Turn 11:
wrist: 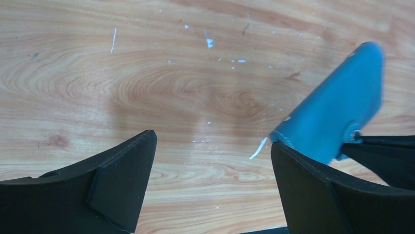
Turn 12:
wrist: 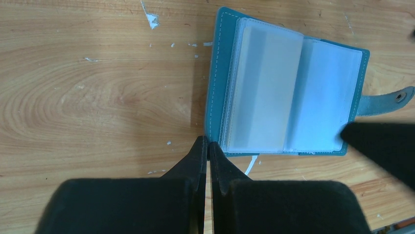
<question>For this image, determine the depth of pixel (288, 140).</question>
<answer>Pixel (288, 140) sits about 7.1 inches away.</answer>
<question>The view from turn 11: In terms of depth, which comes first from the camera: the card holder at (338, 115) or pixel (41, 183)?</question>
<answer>Pixel (41, 183) is in front.</answer>
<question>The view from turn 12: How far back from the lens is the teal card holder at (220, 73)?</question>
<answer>Approximately 5.7 inches.</answer>
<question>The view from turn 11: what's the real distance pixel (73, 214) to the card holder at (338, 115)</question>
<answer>Around 6.7 inches, point to point.</answer>
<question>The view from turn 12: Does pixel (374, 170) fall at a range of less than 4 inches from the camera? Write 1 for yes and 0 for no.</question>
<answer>0</answer>
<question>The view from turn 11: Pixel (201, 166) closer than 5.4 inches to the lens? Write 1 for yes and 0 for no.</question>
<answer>0</answer>
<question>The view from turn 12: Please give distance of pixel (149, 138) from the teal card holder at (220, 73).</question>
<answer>Straight line: 2.7 inches.</answer>
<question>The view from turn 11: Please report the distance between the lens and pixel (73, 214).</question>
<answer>Roughly 2.9 inches from the viewpoint.</answer>
